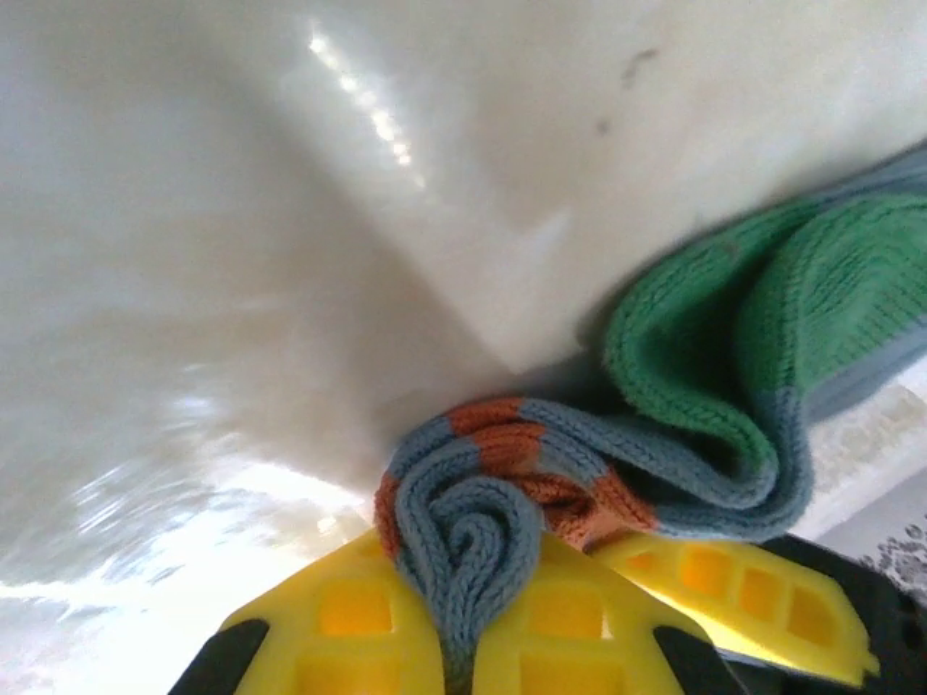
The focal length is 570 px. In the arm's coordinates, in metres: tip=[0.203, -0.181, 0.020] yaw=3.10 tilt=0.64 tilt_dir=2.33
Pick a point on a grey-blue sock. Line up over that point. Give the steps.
Grey-blue sock: pixel (681, 362)
Going straight down, the gripper lands at: (431, 508)
Error right in the picture ≈ 0.039 m
Error up in the picture ≈ 0.027 m
Picture right, in the arm's axes = (cos(yaw), sin(yaw)) = (cos(3.10), sin(3.10)) = (-0.999, 0.042)
Picture up, in the arm's axes = (-sin(yaw), cos(yaw)) = (-0.042, -0.999)
Move = error right · picture right + error up · picture up = 0.039 · (-0.999, 0.042) + 0.027 · (-0.042, -0.999) = (-0.040, -0.025) m
New position = tip + move = (0.203, -0.181) + (-0.040, -0.025) = (0.163, -0.206) m
Length of the move = √((-0.040)² + (-0.025)²) = 0.047 m
Lined up to begin with (within 0.02 m)? 0.047 ≥ 0.02, so no
